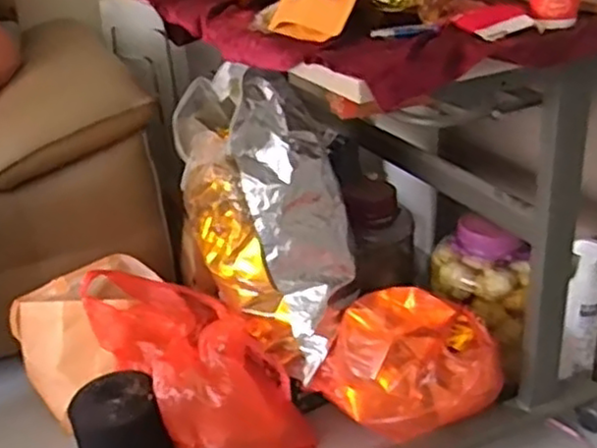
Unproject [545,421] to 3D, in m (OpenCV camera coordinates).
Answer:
(0.422, 0.338, 1.211)

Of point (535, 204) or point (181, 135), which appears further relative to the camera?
point (181, 135)

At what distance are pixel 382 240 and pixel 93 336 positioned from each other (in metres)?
0.594

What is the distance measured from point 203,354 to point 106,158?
1.561 ft

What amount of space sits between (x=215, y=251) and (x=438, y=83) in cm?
60.6

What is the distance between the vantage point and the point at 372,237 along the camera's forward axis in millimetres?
1437

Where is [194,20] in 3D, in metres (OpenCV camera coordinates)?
(-0.175, -0.345, 1.189)

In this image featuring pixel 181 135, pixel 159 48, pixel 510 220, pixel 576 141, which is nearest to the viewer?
pixel 576 141

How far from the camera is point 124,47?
6.292 ft

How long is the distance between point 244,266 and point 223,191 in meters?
0.134

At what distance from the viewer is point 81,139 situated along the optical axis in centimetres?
134.0

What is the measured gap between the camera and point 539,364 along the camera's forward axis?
1.196 m

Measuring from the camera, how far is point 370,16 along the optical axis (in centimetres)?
92.6

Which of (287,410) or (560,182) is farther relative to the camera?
(287,410)

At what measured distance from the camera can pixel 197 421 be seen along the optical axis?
1.146 m

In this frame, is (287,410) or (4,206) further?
(4,206)

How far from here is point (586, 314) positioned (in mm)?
1239

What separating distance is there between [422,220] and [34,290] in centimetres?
88.3

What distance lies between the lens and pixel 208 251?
126.0 cm

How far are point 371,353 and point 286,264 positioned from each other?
0.201 meters

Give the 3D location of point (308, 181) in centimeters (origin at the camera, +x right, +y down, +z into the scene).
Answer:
(1.7, -7.0, 115.8)

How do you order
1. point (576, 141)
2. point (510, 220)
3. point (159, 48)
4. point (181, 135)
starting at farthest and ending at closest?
point (159, 48) > point (181, 135) > point (510, 220) > point (576, 141)

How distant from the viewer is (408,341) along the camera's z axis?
112.6 centimetres
